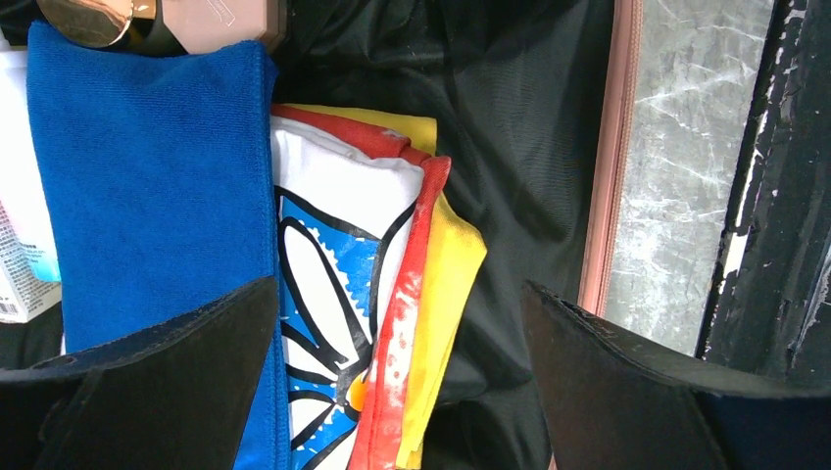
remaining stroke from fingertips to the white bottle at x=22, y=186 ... 3.7 inches
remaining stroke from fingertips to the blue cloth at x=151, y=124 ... 3.8 inches
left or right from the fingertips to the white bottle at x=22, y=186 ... Left
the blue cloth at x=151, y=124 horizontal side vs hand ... Left
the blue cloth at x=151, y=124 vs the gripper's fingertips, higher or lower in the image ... Higher
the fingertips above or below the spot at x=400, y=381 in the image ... Above
